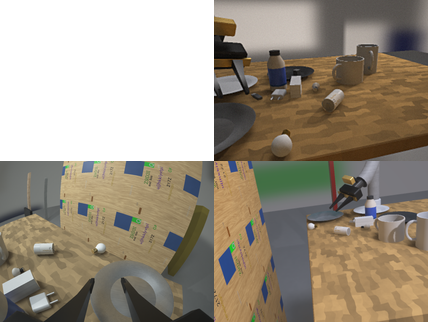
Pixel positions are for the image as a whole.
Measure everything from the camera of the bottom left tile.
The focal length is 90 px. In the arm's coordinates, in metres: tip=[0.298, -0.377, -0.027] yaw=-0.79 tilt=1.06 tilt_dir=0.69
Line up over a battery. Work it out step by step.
Battery: pixel (44, 248)
Where the gripper would land if it went straight down: (103, 293)
Error right in the picture ~ -0.174 m
Error up in the picture ~ 0.088 m
Picture right, in the arm's axes = (cos(yaw), sin(yaw)) = (cos(-0.79), sin(-0.79)) = (0.704, -0.710)
Picture up, in the arm's axes = (-sin(yaw), cos(yaw)) = (0.710, 0.704)
Move = error right * picture right + error up * picture up = -0.174 * (0.704, -0.710) + 0.088 * (0.710, 0.704) = (-0.060, 0.185) m
Target = tip + move = (0.298, -0.377) + (-0.060, 0.185) = (0.238, -0.192) m
Distance to move = sqrt((-0.060)**2 + 0.185**2) = 0.194 m
Already lined up (within 0.02 m)? 0.194 >= 0.02, so no
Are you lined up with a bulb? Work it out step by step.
Bulb: pixel (99, 248)
Where the gripper would land if it went straight down: (103, 293)
Error right in the picture ~ -0.018 m
Error up in the picture ~ 0.131 m
Picture right, in the arm's axes = (cos(yaw), sin(yaw)) = (cos(-0.79), sin(-0.79)) = (0.704, -0.710)
Picture up, in the arm's axes = (-sin(yaw), cos(yaw)) = (0.710, 0.704)
Move = error right * picture right + error up * picture up = -0.018 * (0.704, -0.710) + 0.131 * (0.710, 0.704) = (0.080, 0.105) m
Target = tip + move = (0.298, -0.377) + (0.080, 0.105) = (0.378, -0.272) m
Distance to move = sqrt(0.080**2 + 0.105**2) = 0.132 m
Lined up (within 0.02 m)? 0.132 >= 0.02, so no
